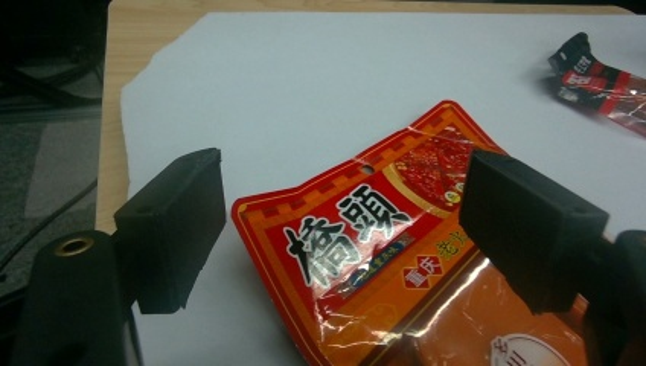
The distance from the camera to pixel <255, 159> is 18.8 centimeters.
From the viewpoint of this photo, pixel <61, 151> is 97.4 centimeters away.
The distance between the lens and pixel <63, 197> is 88.3 centimeters.
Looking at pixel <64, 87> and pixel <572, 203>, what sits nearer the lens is pixel <572, 203>.
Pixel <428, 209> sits 17.7 centimeters from the camera.
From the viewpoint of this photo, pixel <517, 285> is 8.2 centimeters away.
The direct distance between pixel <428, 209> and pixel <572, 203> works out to 10.6 centimeters.
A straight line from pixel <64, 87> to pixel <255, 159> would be 130.2 centimeters long.
